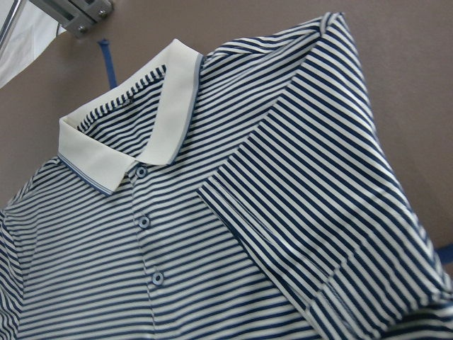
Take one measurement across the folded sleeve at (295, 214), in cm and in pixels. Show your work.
True size ≈ 12.1 cm
Edge pixels: (237, 238), (394, 175)
Apparent size = √((394 − 237)² + (238 − 175)²) = 169 px
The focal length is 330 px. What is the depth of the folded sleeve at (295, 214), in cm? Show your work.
Distance from the camera = focal length × true size ÷ apparent size = 330 × 12.1 ÷ 169 = 23.6 cm
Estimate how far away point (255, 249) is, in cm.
24.8
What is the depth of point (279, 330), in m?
0.23
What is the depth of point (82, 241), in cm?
33.3
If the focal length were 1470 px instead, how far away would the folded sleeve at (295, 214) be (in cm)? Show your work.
Distance from the camera = focal length × true size ÷ apparent size = 1470 × 12.1 ÷ 169 = 105.2 cm
